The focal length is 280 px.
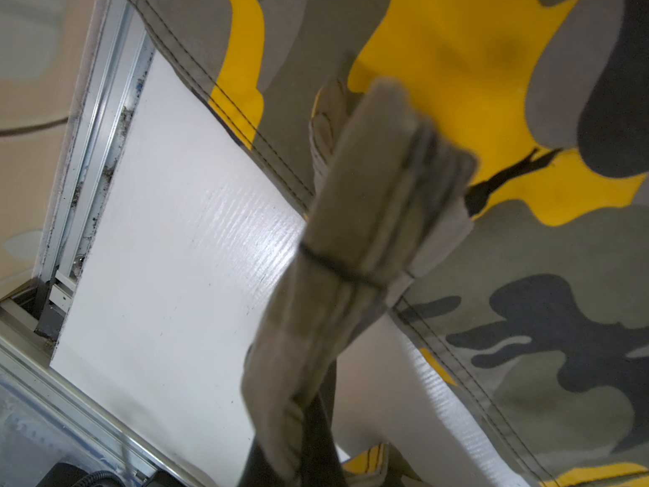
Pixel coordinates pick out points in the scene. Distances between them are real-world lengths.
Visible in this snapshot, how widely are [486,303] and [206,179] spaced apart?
15.5cm

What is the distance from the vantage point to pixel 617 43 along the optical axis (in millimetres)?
107

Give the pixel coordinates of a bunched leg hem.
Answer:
(353, 237)

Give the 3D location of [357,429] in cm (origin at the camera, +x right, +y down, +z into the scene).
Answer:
(2.2, 12.0, 19.7)

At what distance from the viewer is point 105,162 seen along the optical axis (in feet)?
0.567

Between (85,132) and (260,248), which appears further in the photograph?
(85,132)

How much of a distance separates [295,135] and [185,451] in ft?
0.914

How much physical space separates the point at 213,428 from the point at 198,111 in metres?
0.227

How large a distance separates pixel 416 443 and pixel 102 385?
262 mm

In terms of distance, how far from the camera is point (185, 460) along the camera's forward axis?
249 millimetres

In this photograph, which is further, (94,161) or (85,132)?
(85,132)

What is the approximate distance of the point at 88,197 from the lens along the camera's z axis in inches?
7.20

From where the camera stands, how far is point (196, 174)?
0.146m

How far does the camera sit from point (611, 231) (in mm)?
128

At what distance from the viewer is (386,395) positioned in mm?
182

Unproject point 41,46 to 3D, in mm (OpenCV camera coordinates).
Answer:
(-167, -109, 148)

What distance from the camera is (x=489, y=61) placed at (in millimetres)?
112
